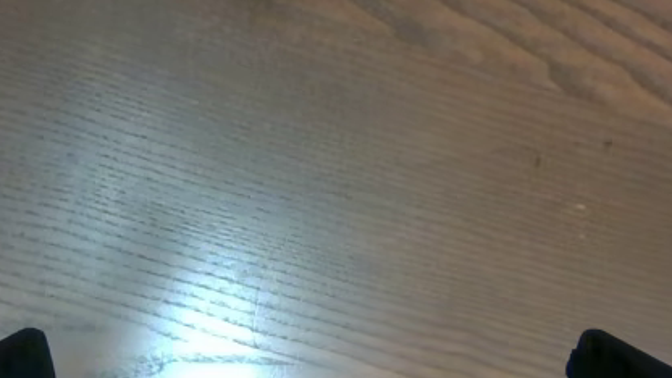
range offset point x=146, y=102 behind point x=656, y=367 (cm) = 15.7
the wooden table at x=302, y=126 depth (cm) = 25.1
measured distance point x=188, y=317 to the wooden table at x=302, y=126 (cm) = 11.8
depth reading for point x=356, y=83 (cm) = 24.8
